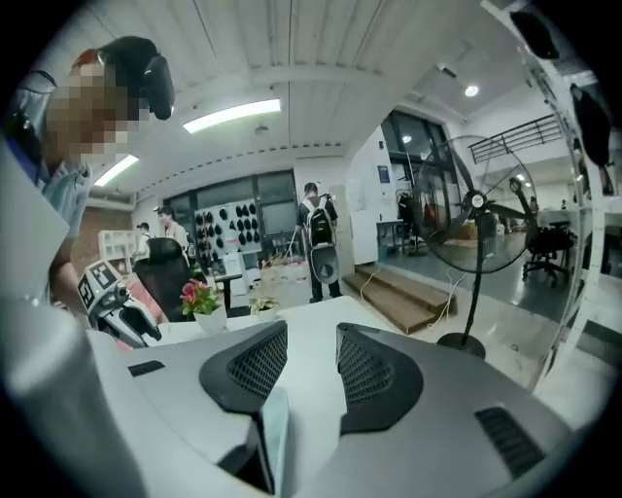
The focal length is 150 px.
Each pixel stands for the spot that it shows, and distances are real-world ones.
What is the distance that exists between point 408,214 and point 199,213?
5.006 m

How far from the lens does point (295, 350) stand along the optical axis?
0.270 meters

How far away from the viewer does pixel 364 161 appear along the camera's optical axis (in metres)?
2.973

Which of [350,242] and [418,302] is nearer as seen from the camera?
[418,302]

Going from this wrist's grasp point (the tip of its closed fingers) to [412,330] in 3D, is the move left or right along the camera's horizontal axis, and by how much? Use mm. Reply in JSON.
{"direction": "right", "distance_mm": 901}

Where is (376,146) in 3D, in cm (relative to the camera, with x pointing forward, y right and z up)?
(296.7, 157.0, 256.5)

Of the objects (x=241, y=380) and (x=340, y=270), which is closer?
(x=241, y=380)

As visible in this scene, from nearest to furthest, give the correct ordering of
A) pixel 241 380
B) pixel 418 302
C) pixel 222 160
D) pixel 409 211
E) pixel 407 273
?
pixel 241 380 → pixel 418 302 → pixel 407 273 → pixel 222 160 → pixel 409 211

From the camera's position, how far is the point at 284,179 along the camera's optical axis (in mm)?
3176

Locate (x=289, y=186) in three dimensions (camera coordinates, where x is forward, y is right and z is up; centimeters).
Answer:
(320.2, -53.0, 150.6)

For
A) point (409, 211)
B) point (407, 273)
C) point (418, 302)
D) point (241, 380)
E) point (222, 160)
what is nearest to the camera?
point (241, 380)

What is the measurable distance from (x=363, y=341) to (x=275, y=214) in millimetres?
3381

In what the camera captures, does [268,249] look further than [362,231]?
Yes

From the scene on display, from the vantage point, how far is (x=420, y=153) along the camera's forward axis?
10.995 ft

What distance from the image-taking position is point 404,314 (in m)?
1.245

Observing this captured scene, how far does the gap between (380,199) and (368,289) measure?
7.109ft

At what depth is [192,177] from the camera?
265.6 centimetres

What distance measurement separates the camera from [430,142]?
3.353 m

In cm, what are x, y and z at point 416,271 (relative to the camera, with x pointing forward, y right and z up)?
(179.0, 145.2, -28.2)

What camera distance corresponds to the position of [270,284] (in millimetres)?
2755

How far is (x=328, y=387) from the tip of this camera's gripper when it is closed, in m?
0.174

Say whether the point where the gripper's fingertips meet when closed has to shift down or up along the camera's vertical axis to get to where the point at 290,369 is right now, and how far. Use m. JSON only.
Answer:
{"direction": "down", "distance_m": 0.159}

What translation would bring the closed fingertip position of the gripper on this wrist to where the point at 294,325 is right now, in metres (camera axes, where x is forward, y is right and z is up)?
(0.255, -0.038, -0.141)

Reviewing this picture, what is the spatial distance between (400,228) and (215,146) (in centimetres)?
416.0

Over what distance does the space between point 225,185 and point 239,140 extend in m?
1.249

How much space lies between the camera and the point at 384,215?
10.160 feet

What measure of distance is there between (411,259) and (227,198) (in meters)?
4.110
